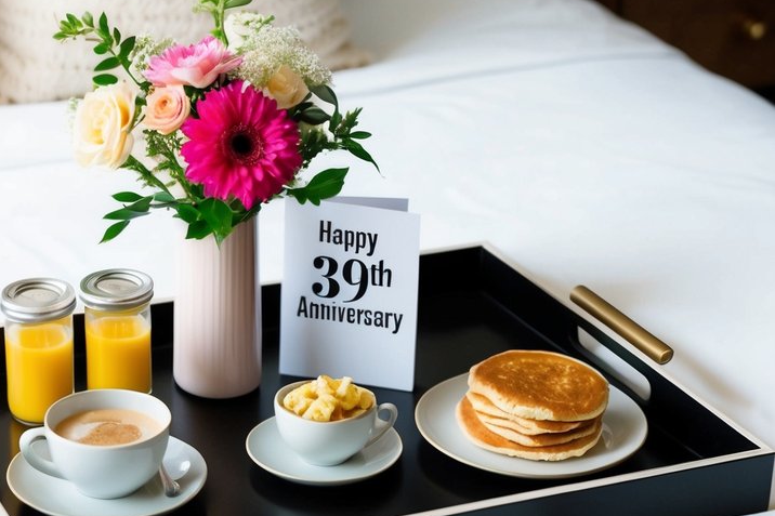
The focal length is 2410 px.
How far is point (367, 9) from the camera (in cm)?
303.1
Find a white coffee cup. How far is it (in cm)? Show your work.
Location: (101, 457)
Opposite edges: (22, 452), (169, 434)
Apparent size = sqrt((169 - 22)^2 + (452 - 434)^2) = 148 px
Physical size ≈ 11.4 cm
Depth = focal length * physical size / apparent size = 2410 * 11.4 / 148 = 185.6 cm
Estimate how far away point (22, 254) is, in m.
2.308
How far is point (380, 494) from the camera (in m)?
1.920
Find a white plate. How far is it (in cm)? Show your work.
Location: (468, 451)
Opposite edges: (417, 425), (641, 444)
Apparent size = sqrt((641 - 417)^2 + (444 - 425)^2) = 225 px
Physical size ≈ 18.5 cm
Depth = focal length * physical size / apparent size = 2410 * 18.5 / 225 = 198.2 cm
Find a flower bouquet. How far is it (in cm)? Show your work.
Location: (211, 116)
Opposite edges: (79, 101), (369, 134)
Apparent size = sqrt((369 - 79)^2 + (134 - 101)^2) = 292 px
Physical size ≈ 23.4 cm
Depth = focal length * physical size / apparent size = 2410 * 23.4 / 292 = 193.1 cm
